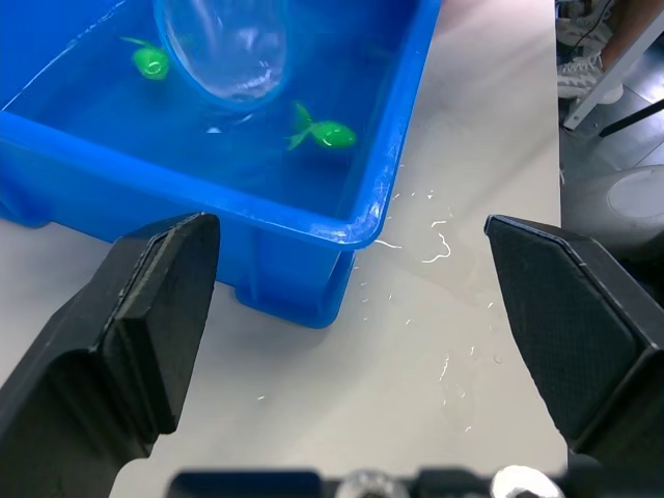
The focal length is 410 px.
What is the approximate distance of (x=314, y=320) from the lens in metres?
0.182

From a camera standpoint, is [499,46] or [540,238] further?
[499,46]

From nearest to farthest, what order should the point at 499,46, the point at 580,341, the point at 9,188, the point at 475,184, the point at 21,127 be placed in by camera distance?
1. the point at 580,341
2. the point at 21,127
3. the point at 9,188
4. the point at 475,184
5. the point at 499,46

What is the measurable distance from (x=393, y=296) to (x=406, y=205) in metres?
0.059

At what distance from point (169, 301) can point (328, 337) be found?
5.25 inches

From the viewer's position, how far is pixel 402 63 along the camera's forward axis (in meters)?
0.183

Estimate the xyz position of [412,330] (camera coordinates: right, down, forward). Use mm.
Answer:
(38, 41, 201)

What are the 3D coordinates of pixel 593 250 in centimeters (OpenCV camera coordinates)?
(4.5, 0.1, 7.1)

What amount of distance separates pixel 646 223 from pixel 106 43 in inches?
16.32

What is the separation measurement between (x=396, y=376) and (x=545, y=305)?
4.81 inches

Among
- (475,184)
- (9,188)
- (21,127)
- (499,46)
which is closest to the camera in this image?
(21,127)

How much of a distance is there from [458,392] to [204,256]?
146 mm

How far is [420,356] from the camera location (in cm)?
19.4

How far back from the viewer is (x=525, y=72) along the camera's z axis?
340mm

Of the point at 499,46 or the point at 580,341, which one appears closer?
the point at 580,341

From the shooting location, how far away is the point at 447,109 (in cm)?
29.7

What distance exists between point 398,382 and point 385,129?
111 millimetres

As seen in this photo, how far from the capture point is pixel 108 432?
60 millimetres

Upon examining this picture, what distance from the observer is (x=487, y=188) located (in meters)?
0.259

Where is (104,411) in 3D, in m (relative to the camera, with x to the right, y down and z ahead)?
(-0.033, 0.024, 0.059)

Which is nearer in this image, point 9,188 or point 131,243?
point 131,243

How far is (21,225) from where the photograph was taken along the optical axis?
0.627 feet

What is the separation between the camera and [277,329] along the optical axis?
189 millimetres
